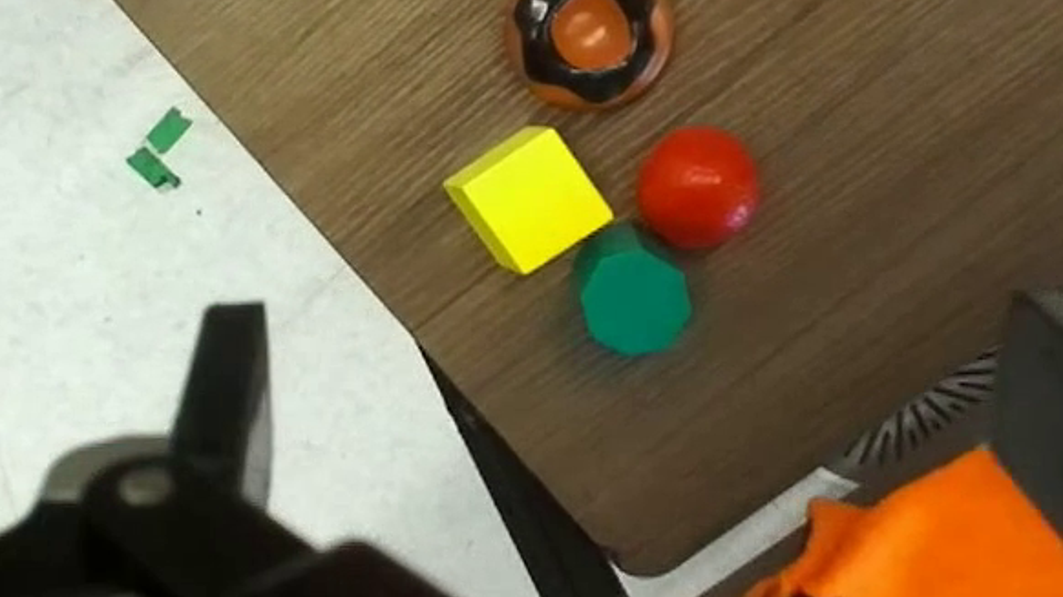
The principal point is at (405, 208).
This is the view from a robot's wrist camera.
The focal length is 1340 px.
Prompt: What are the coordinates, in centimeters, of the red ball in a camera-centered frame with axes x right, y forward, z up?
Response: (10.6, 47.0, 0.4)

